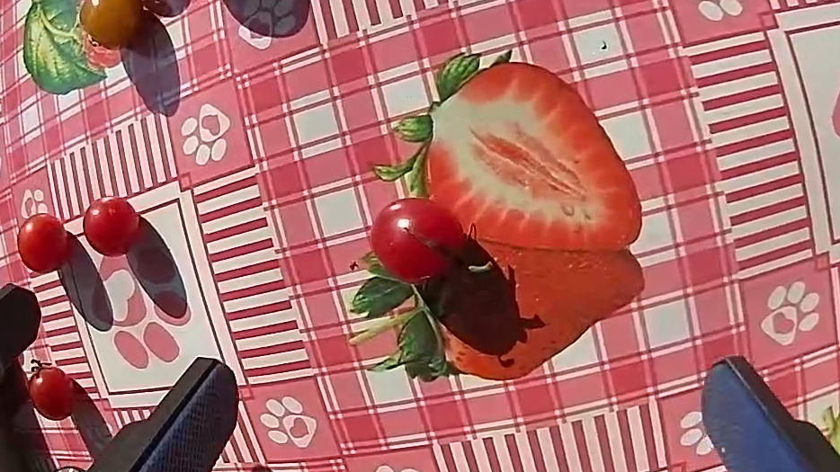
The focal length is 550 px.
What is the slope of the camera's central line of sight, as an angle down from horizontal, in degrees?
75°
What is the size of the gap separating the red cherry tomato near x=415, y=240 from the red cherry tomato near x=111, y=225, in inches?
3 inches
